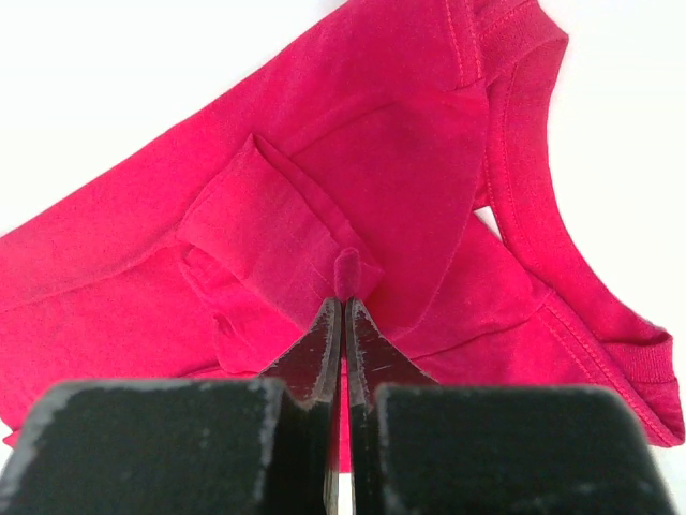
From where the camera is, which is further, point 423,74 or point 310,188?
point 310,188

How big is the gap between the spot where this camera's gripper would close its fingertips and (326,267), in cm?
9.5

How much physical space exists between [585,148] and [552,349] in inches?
3.52

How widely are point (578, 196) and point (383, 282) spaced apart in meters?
0.102

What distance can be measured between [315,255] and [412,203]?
66 mm

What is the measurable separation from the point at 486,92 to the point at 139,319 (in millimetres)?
313

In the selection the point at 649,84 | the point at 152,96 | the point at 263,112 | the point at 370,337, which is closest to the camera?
the point at 370,337

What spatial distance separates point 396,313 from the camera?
0.221 m

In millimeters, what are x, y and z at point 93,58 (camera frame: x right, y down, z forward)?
(-195, -155, 312)

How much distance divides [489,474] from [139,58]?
34.9 centimetres

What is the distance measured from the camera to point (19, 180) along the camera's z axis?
0.395 metres

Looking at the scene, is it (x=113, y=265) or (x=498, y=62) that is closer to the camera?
(x=498, y=62)

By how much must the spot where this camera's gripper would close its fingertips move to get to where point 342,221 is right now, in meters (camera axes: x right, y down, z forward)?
(-0.002, -0.039, 0.084)

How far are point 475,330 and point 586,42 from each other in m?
0.132

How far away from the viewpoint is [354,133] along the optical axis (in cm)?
21.7

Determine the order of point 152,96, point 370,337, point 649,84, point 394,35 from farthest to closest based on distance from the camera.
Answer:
1. point 152,96
2. point 394,35
3. point 649,84
4. point 370,337

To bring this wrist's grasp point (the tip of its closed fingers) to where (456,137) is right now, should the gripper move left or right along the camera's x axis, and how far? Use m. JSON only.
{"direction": "right", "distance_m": 0.051}

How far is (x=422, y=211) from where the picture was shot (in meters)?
0.209

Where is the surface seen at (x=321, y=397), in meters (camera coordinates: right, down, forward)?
(-0.004, 0.021, 0.065)

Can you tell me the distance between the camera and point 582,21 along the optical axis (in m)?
0.161

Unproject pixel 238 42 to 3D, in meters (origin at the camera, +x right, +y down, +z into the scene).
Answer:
(-0.069, -0.137, 0.256)

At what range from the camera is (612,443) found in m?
0.030

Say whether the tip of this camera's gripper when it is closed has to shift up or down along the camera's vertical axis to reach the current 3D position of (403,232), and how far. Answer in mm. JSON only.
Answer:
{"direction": "up", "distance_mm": 32}

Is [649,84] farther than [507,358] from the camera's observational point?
No

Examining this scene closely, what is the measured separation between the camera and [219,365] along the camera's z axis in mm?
314

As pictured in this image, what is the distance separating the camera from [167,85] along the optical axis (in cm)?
28.8

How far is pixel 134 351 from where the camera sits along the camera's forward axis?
1.193ft
